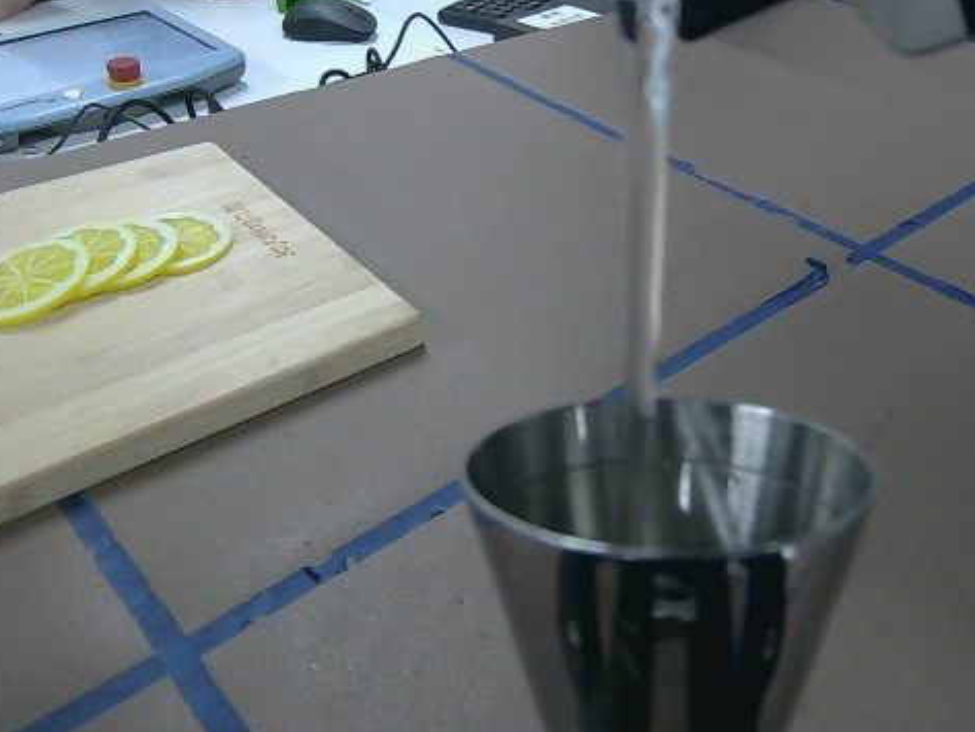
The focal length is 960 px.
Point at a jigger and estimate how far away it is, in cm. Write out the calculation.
Position in the image: (635, 530)
Edges: (497, 583), (839, 583)
Span in pixels = 839 - 497 = 342 px
Real span ≈ 4.6 cm
Depth = focal length × real span / span in pixels = 960 × 4.6 / 342 = 12.9 cm
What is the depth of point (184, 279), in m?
0.458
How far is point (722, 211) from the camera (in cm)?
57.2
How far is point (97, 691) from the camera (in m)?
0.295
